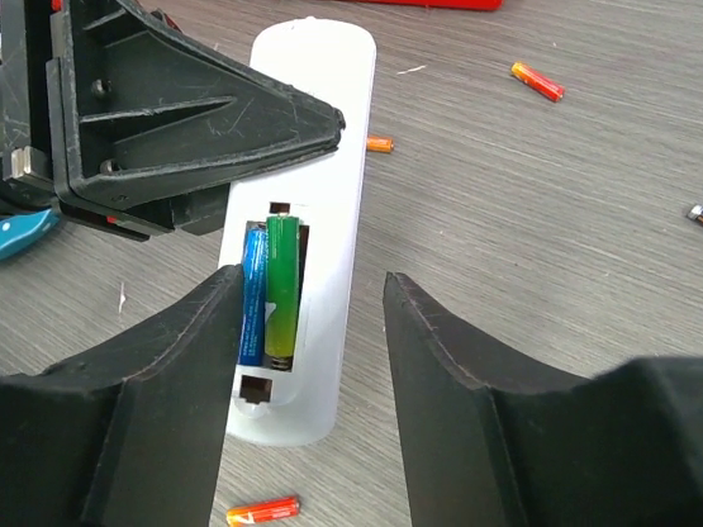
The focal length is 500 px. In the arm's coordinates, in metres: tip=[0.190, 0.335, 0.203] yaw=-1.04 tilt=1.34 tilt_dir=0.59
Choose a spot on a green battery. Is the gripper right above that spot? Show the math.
Green battery: pixel (281, 226)
Going straight down, the gripper lands at: (314, 285)
Offset right in the picture ~ -0.007 m
Offset up in the picture ~ 0.016 m
Picture right, in the arm's axes = (cos(yaw), sin(yaw)) = (cos(-1.04), sin(-1.04)) = (0.506, -0.862)
Picture up, in the arm's axes = (-sin(yaw), cos(yaw)) = (0.862, 0.506)
Move = offset right * picture right + offset up * picture up = -0.007 * (0.506, -0.862) + 0.016 * (0.862, 0.506) = (0.010, 0.014) m
Target = tip + move = (0.190, 0.335) + (0.010, 0.014) = (0.200, 0.349) m
Distance to move = sqrt(0.010**2 + 0.014**2) = 0.017 m
Lined up (within 0.02 m)? 0.017 < 0.02, so yes
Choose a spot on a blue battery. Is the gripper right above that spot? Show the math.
Blue battery: pixel (256, 255)
Going straight down, the gripper lands at: (314, 285)
Offset right in the picture ~ -0.017 m
Offset up in the picture ~ 0.009 m
Picture right, in the arm's axes = (cos(yaw), sin(yaw)) = (cos(-1.04), sin(-1.04)) = (0.506, -0.862)
Picture up, in the arm's axes = (-sin(yaw), cos(yaw)) = (0.862, 0.506)
Move = offset right * picture right + offset up * picture up = -0.017 * (0.506, -0.862) + 0.009 * (0.862, 0.506) = (-0.001, 0.019) m
Target = tip + move = (0.190, 0.335) + (-0.001, 0.019) = (0.189, 0.354) m
Distance to move = sqrt((-0.001)**2 + 0.019**2) = 0.019 m
Lined up (within 0.02 m)? 0.019 < 0.02, so yes
